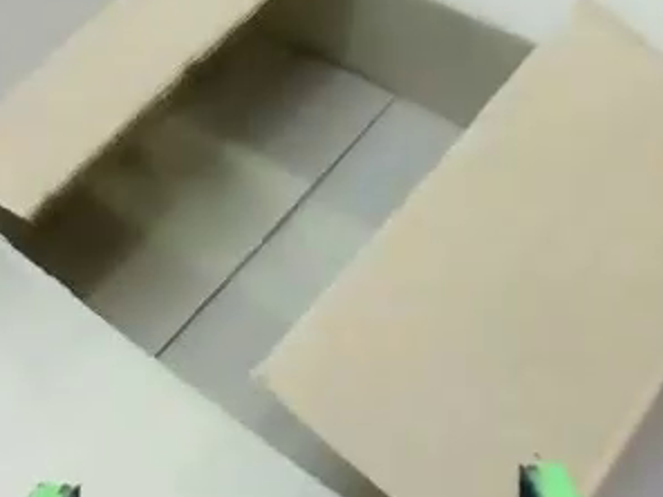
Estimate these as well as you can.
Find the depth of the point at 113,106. approximately 13.6 inches
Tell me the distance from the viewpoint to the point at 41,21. approximately 23.5 inches
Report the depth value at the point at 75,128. approximately 13.5 inches
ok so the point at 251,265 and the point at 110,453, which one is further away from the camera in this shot the point at 251,265
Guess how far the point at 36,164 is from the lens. approximately 13.2 inches
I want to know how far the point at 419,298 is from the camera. approximately 11.5 inches
